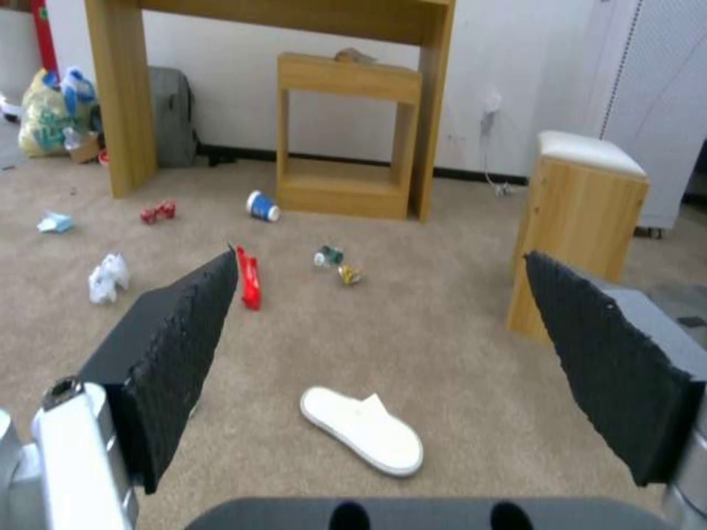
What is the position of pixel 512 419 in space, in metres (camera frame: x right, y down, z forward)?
(0.359, 0.264, 0.792)

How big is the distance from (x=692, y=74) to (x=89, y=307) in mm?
2292

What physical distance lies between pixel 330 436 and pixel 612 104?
1.586 metres

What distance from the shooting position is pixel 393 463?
660 millimetres

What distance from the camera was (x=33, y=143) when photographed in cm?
172.1

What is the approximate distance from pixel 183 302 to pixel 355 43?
2042 millimetres

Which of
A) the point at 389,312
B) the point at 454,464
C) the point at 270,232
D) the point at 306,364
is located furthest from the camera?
the point at 270,232

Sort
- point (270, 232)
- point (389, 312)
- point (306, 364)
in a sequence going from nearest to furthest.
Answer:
point (306, 364) < point (389, 312) < point (270, 232)

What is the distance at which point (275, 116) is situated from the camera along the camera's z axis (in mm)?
2032

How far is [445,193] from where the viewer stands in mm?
1970

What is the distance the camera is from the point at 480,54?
1.989 m

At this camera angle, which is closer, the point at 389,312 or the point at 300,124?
the point at 389,312

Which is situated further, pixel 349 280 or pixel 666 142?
pixel 666 142

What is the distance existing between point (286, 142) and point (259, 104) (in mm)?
546

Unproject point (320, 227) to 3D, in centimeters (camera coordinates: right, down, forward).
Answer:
(-13.4, -11.2, 146.2)

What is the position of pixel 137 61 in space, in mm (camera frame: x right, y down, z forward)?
(-964, -677, 1575)

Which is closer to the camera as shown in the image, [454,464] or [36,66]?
[454,464]

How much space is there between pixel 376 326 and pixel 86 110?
179.3 cm

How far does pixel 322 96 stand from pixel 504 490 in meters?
1.749

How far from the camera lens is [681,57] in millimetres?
1451

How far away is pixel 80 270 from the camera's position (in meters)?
1.058

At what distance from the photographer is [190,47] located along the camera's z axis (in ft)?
6.199

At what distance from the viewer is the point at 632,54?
4.732ft
